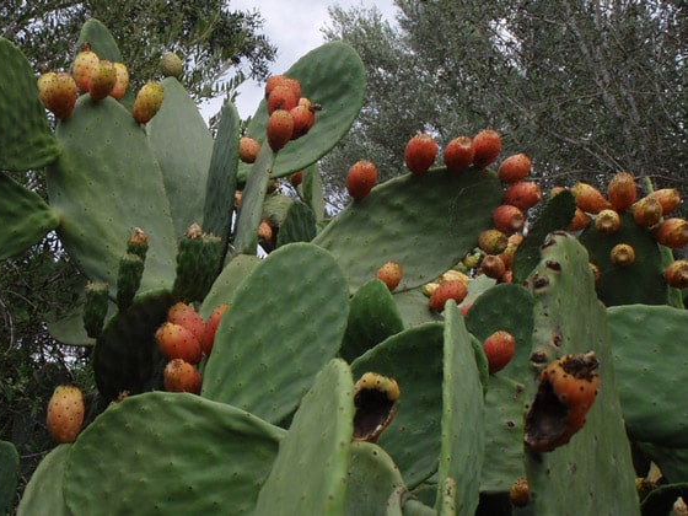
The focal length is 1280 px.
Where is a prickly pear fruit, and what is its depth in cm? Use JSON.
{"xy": [562, 402], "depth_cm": 111.1}
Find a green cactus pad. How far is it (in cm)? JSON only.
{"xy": [111, 194], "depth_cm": 177.6}
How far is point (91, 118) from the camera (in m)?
1.784
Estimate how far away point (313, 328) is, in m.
1.463
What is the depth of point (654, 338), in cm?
154.7
